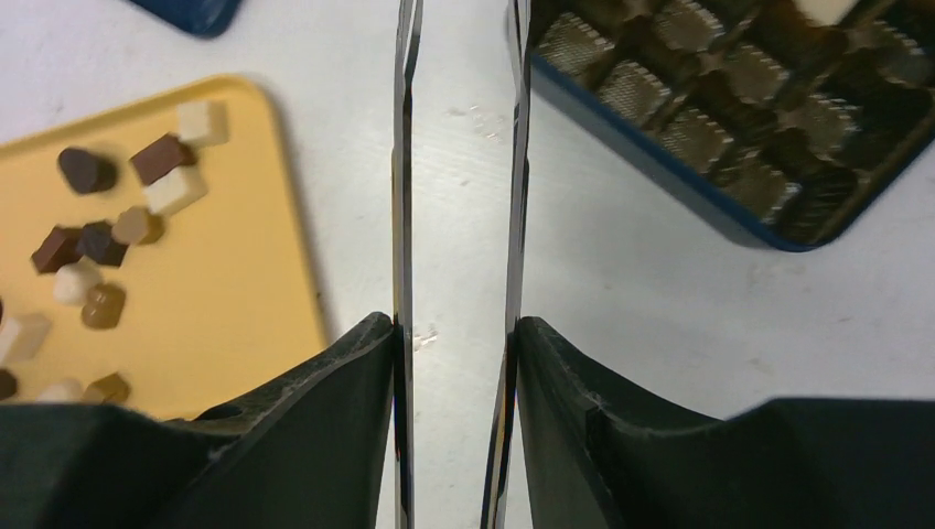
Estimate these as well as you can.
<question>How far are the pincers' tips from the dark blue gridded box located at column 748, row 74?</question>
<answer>The dark blue gridded box located at column 748, row 74 is 22.2cm away.</answer>
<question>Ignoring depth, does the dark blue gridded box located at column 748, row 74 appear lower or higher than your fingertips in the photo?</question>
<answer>In the photo, the dark blue gridded box located at column 748, row 74 appears higher than the fingertips.</answer>
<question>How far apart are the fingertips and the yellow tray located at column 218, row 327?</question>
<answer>It measures 24.4cm.</answer>
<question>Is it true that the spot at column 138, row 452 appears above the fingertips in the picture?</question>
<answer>No.</answer>
